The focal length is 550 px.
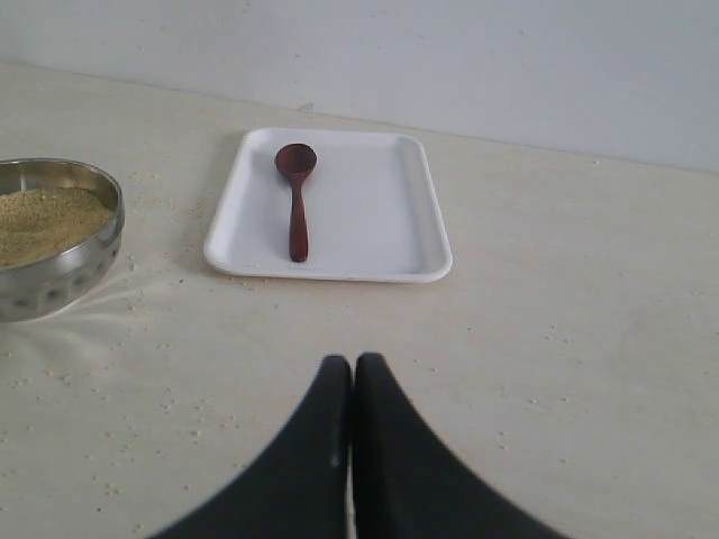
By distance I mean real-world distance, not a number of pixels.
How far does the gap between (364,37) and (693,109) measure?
352 mm

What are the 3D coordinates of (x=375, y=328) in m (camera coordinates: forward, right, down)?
(0.386, 0.013, 0.058)

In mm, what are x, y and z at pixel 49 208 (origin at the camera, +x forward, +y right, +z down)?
(403, -221, -27)

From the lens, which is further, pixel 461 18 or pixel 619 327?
pixel 461 18

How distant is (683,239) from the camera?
0.50 m

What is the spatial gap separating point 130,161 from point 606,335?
0.46 metres

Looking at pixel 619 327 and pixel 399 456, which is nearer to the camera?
pixel 399 456

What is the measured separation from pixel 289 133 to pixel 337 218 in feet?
0.56

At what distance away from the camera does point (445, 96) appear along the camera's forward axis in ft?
2.08

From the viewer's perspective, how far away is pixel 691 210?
1.793 ft

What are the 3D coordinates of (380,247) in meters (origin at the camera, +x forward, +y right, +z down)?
(0.461, 0.020, 0.001)

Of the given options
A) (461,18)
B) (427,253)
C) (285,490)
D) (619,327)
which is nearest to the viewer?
(285,490)

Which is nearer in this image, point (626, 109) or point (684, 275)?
point (684, 275)

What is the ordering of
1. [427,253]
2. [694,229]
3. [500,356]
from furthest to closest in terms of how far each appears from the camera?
[694,229] → [427,253] → [500,356]

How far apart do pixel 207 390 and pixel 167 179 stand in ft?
0.86

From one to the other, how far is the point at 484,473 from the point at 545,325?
136 mm

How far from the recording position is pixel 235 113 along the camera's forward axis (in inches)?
26.22

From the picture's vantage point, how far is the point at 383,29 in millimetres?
606

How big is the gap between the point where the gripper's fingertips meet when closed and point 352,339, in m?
0.26

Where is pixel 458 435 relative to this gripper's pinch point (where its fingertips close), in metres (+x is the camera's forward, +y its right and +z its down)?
(0.200, 0.059, 0.077)

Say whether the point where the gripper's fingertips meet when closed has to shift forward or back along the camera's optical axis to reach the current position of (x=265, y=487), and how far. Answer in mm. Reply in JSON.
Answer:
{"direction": "back", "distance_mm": 51}

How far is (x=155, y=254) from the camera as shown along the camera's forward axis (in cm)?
43.5

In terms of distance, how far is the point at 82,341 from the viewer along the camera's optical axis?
14.09 inches

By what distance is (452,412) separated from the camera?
33.2 centimetres

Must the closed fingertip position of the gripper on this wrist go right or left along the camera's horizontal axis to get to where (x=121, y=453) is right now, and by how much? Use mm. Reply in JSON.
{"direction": "left", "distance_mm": 124}

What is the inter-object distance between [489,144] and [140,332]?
0.44m

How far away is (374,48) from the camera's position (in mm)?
620
